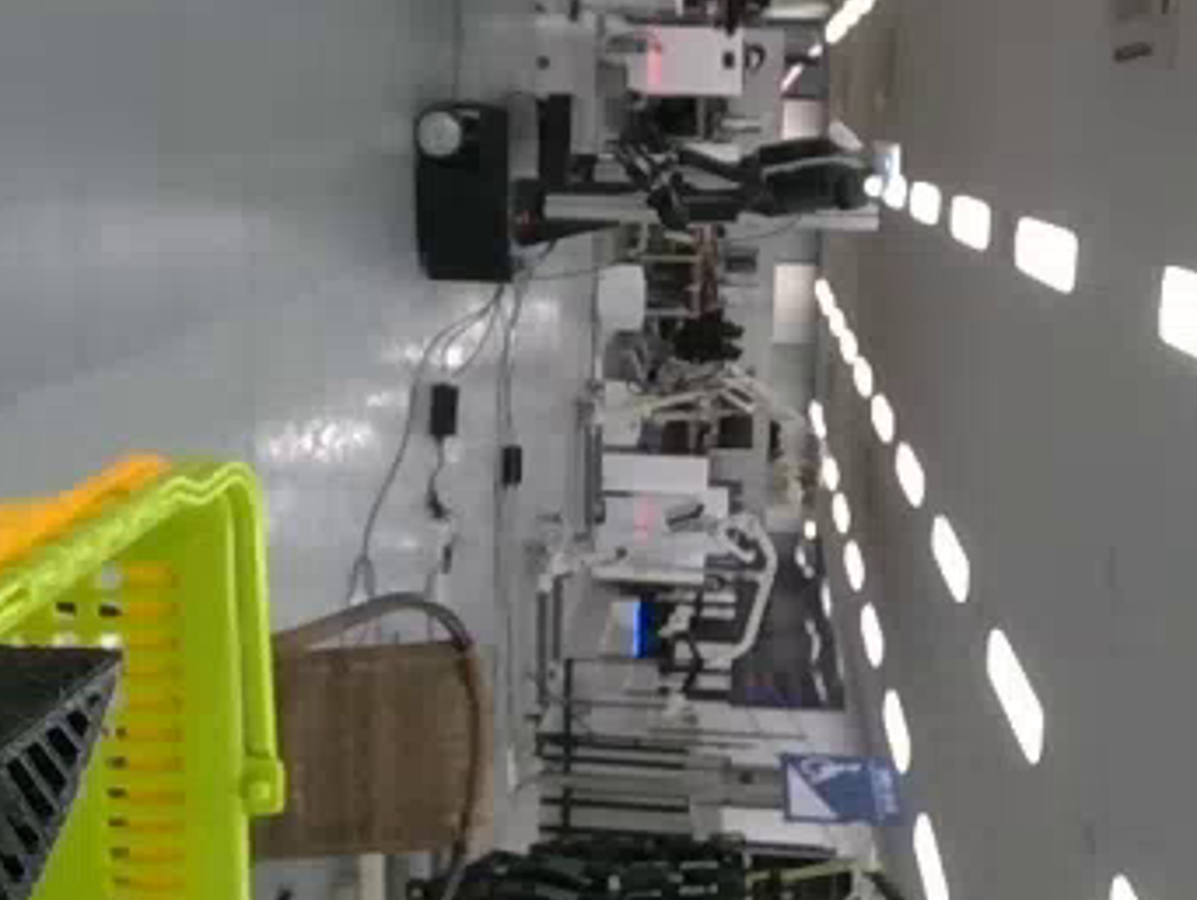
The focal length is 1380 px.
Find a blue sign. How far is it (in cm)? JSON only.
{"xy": [827, 786], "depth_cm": 704.7}
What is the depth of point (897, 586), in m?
9.135
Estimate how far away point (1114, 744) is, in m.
5.558
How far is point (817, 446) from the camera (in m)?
9.294
